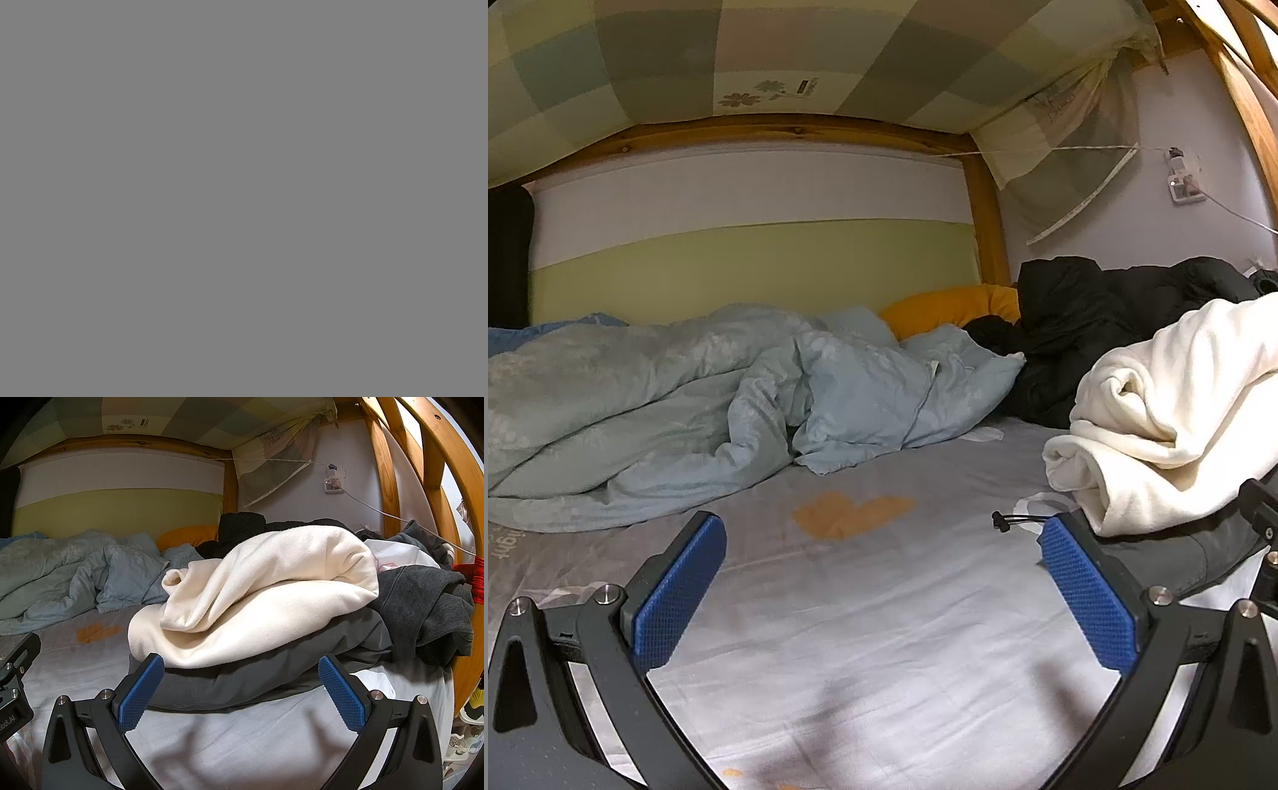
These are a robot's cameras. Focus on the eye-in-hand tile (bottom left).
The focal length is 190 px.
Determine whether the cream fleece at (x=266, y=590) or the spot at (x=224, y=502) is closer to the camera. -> cream fleece at (x=266, y=590)
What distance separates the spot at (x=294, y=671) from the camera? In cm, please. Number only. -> 18.9
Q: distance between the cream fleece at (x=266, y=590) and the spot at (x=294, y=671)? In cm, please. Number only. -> 9.4
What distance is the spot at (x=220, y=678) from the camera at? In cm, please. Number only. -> 18.4
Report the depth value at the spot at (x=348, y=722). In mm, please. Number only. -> 64
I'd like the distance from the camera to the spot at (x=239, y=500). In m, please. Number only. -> 1.137
